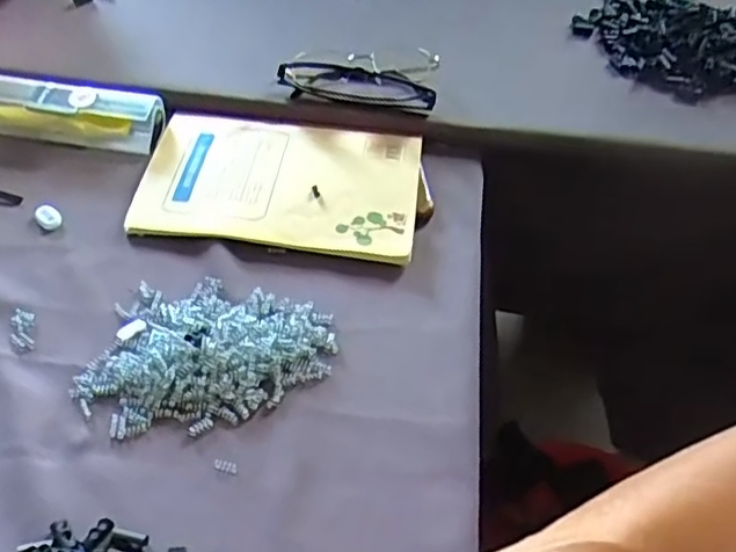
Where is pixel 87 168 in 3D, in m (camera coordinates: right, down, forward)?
(-0.226, -0.086, 0.557)

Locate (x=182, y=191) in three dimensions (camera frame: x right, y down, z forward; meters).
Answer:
(-0.140, -0.063, 0.525)

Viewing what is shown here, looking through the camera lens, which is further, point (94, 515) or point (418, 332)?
point (418, 332)

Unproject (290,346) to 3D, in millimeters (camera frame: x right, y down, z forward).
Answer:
(-49, 45, 437)

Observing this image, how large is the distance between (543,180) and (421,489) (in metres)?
0.317

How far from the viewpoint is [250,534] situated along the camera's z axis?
0.360 metres

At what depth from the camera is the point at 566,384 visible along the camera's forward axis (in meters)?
0.929

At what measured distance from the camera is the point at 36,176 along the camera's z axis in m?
0.544

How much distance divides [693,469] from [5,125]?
0.557 meters

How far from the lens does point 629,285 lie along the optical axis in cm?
71.6

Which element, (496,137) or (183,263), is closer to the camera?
(183,263)

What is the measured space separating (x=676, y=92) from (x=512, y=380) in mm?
427

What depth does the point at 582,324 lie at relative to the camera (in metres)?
0.813

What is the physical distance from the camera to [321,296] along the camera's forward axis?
0.471m

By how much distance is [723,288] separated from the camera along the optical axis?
677 mm

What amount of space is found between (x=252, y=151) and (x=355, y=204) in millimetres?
101

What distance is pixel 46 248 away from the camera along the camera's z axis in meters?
0.491

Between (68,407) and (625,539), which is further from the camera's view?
(68,407)

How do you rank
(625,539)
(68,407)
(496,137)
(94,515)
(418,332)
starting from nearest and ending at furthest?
(625,539)
(94,515)
(68,407)
(418,332)
(496,137)

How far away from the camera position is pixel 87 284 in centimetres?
47.1

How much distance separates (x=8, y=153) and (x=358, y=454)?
384 mm

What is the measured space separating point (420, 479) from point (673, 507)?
13.1 cm

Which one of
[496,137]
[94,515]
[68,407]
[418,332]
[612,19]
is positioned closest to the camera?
[94,515]
